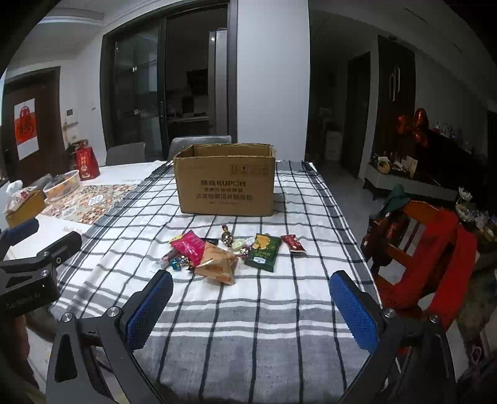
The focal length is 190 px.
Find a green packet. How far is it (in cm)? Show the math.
Position in the image: (263, 253)
Edges: (251, 248), (276, 255)
Span in the image = √((276 − 251)² + (255 − 248)²) = 26 px
Real span ≈ 4.9 cm
Depth = focal length × real span ÷ span in the image = 190 × 4.9 ÷ 26 = 35.8 cm
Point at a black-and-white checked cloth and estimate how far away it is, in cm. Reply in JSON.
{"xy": [268, 337], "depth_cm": 22.0}
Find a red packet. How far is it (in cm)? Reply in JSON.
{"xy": [92, 173], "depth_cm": 77.6}
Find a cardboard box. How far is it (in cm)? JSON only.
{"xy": [230, 180], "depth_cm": 41.5}
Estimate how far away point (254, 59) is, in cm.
116.5
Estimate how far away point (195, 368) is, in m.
0.18
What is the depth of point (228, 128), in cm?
156.7
